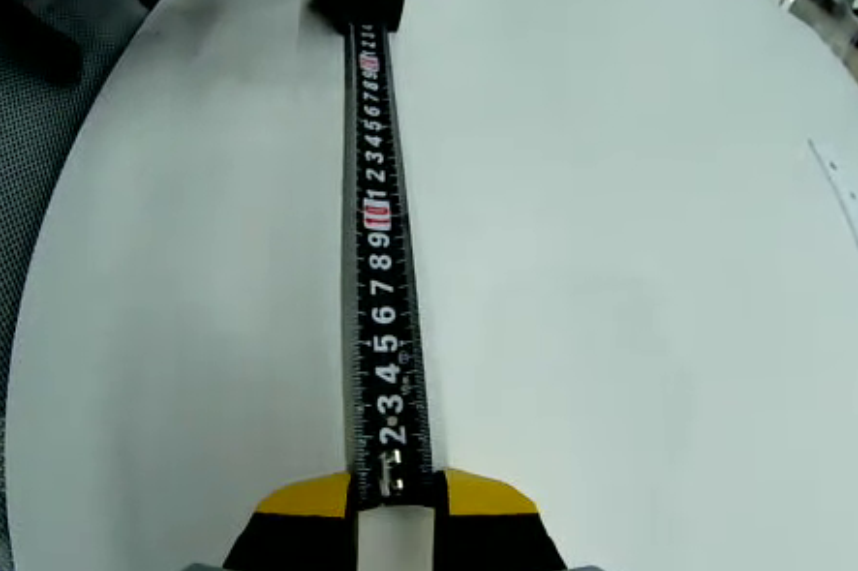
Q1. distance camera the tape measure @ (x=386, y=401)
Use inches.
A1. approx. 4.6 inches

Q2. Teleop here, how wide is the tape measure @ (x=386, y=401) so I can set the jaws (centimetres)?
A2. approx. 2.2 centimetres

